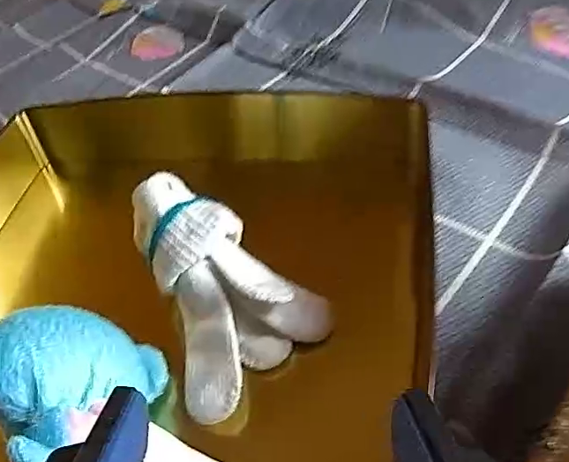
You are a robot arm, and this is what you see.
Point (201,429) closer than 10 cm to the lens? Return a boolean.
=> false
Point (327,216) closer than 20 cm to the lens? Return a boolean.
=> false
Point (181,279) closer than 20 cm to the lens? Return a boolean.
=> false
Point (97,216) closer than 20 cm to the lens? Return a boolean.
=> false
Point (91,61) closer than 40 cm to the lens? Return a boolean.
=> false
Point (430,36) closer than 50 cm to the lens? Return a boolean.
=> true
